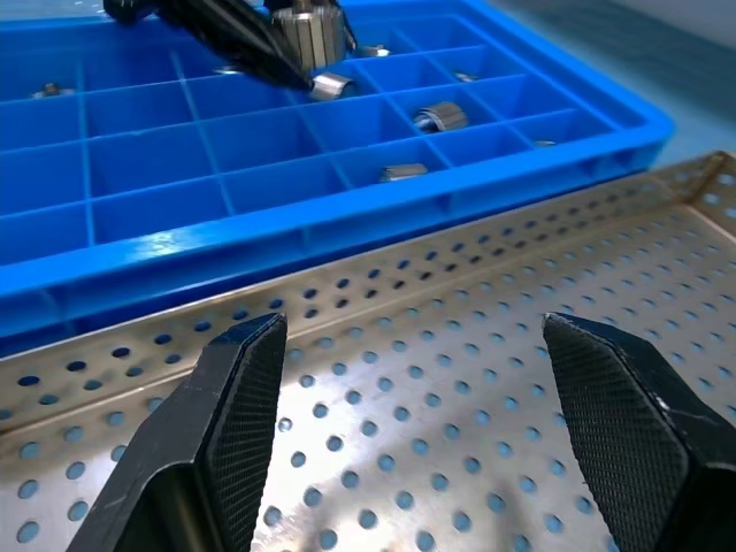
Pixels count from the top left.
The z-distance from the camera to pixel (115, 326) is 6.0 in.
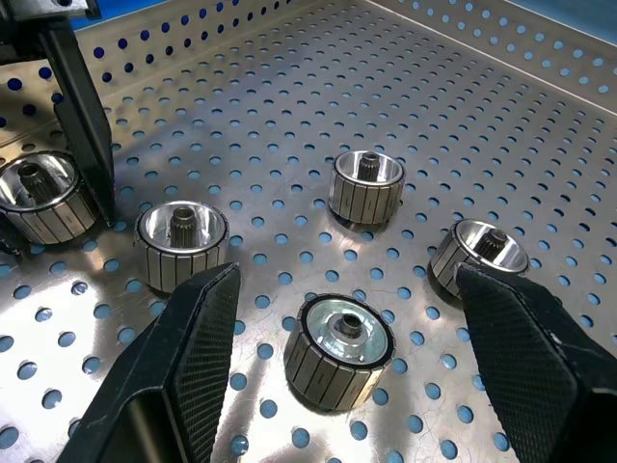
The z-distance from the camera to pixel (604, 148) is 10.4 in.
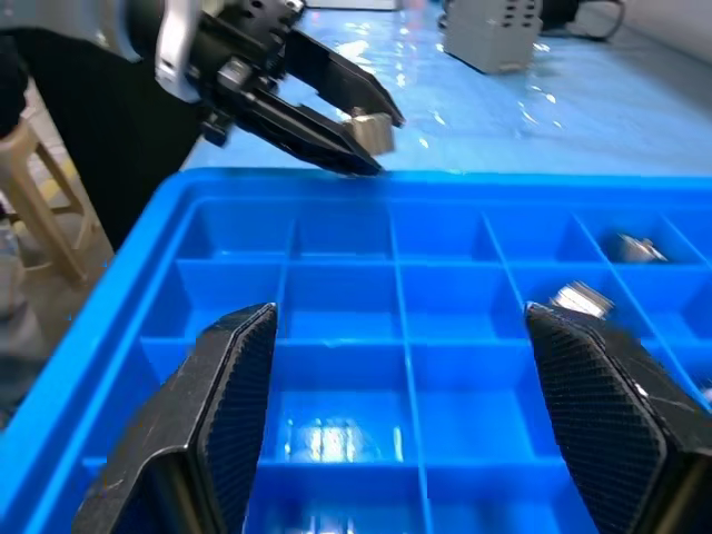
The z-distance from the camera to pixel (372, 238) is 9.9 in.
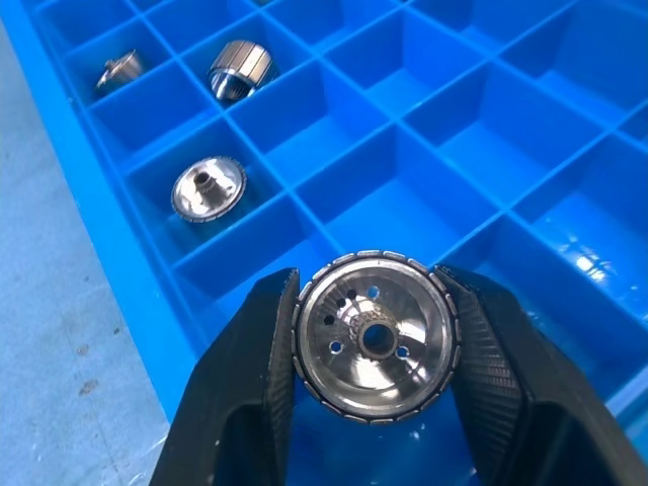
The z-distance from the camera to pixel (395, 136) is 5.9 in.
